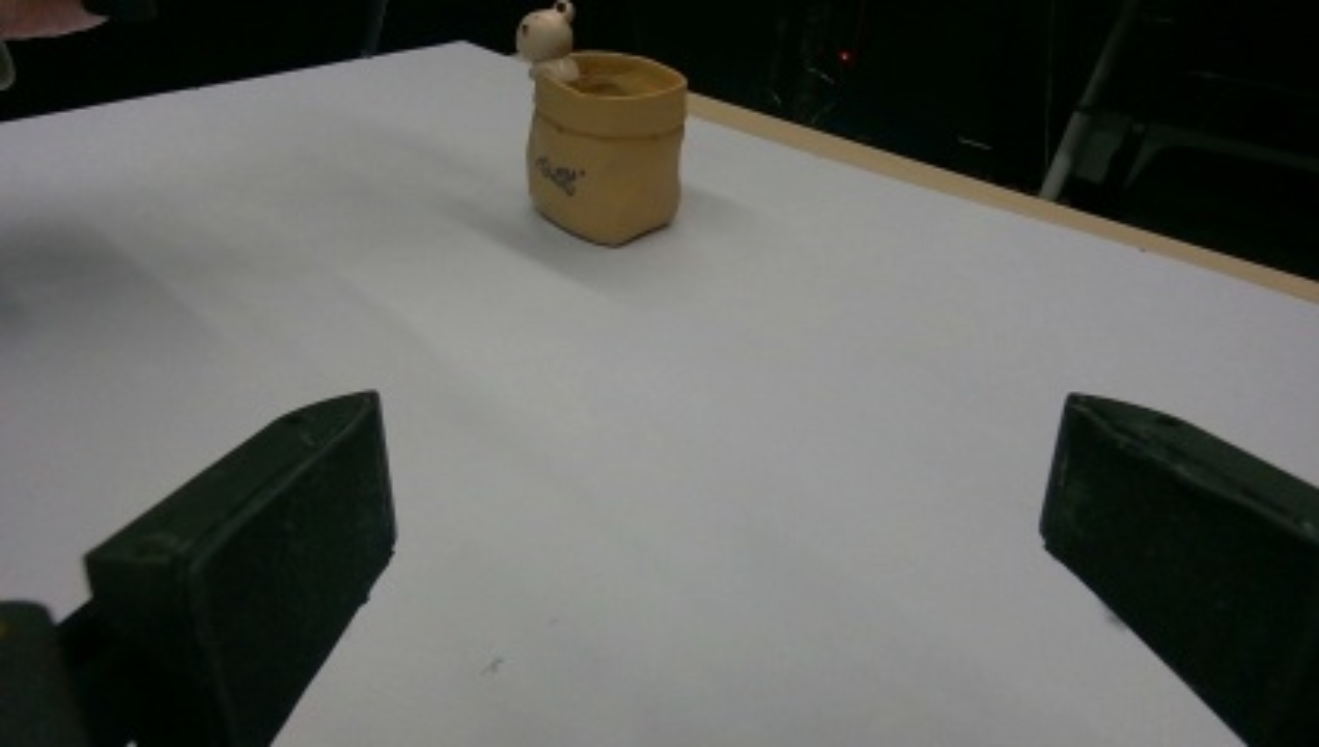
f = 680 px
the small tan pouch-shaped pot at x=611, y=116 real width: 8 cm
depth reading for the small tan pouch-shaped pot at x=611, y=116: 31 cm
